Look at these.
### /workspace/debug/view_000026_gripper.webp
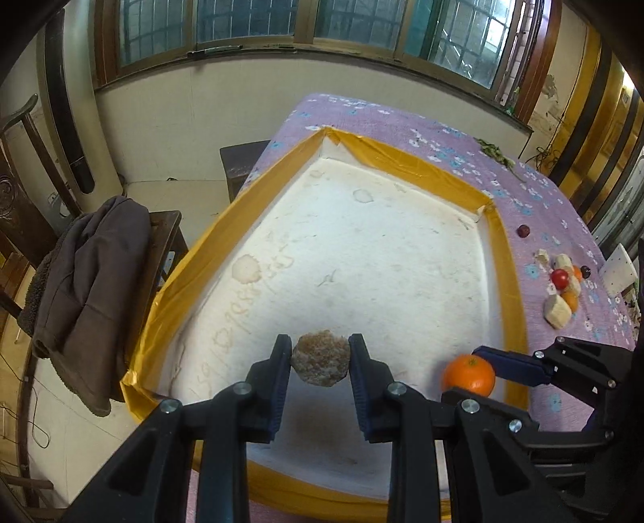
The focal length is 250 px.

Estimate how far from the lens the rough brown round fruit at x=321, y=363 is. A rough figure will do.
11 cm.

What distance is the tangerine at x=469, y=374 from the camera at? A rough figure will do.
11 cm.

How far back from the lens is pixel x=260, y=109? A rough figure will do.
105 cm.

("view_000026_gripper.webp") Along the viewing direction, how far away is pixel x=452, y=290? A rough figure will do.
19 cm.

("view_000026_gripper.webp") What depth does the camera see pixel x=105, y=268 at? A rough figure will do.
38 cm.

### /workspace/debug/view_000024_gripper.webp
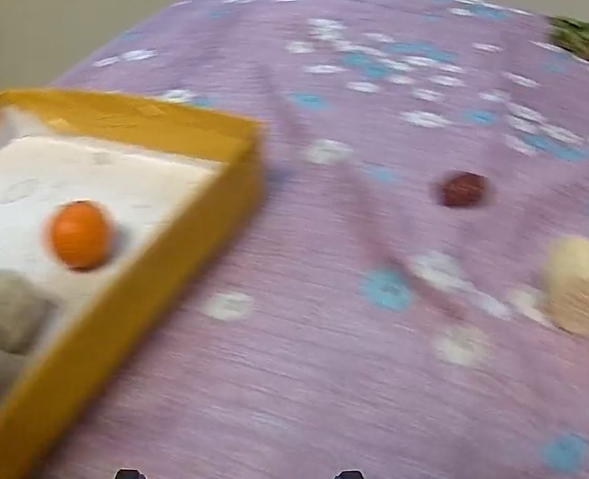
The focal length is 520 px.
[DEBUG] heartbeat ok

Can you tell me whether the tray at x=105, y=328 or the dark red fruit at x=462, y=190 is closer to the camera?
The tray.

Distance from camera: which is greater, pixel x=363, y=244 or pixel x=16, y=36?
Pixel x=16, y=36.

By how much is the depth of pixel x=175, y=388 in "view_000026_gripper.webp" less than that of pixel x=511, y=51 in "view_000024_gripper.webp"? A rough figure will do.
33 cm.

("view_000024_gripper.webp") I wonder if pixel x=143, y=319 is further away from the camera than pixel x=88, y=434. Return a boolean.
True

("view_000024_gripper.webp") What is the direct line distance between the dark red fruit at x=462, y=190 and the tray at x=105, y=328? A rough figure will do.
19 cm.

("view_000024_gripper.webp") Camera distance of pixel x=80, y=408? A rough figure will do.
18 cm.

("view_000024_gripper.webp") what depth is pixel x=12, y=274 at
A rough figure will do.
21 cm.

